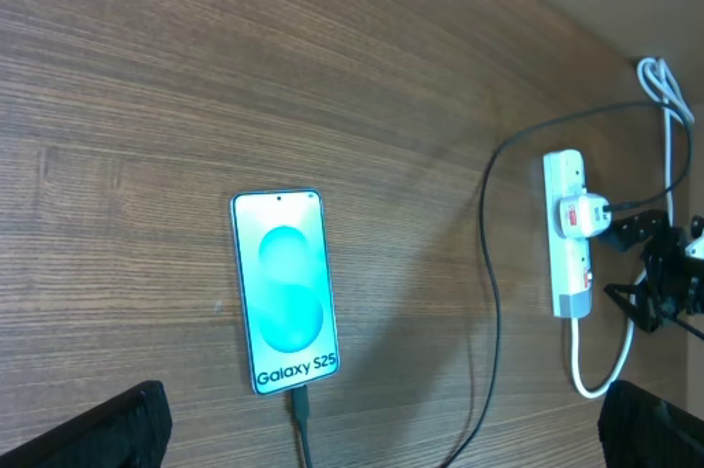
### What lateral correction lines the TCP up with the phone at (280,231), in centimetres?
8.0 cm to the left.

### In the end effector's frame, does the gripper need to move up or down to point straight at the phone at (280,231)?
Down.

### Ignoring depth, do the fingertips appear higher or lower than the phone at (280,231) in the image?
Lower.

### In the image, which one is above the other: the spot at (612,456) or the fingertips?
The fingertips.

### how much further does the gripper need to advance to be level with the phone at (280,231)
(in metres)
0.229 m.

